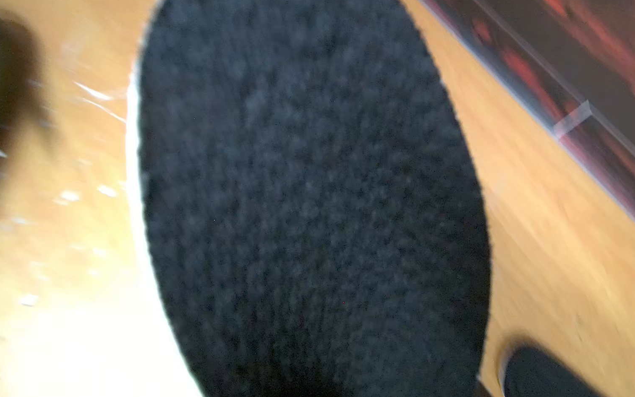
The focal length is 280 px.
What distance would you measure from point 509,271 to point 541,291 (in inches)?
1.56

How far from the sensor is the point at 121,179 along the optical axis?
27.3cm

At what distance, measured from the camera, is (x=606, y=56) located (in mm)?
296

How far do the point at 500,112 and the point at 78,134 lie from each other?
1.577ft

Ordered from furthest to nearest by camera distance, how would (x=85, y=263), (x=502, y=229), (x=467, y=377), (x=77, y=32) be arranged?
1. (x=77, y=32)
2. (x=502, y=229)
3. (x=85, y=263)
4. (x=467, y=377)

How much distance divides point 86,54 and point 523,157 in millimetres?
512

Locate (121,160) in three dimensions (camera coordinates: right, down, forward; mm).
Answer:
(-174, -32, 280)

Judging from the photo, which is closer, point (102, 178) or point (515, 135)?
point (102, 178)

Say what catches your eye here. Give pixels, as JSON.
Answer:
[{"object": "insole", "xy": [307, 195]}]

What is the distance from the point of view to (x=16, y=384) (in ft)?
0.692

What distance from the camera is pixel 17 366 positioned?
0.215 meters

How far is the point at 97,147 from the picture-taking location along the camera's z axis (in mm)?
282

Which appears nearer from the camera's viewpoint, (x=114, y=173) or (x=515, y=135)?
(x=114, y=173)

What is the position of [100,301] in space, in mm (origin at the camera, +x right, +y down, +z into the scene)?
(-161, 73, 234)

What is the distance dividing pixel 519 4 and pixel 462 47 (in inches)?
3.28

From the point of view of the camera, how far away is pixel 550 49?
34.2cm

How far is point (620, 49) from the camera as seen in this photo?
0.933 feet

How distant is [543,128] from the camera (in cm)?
36.8
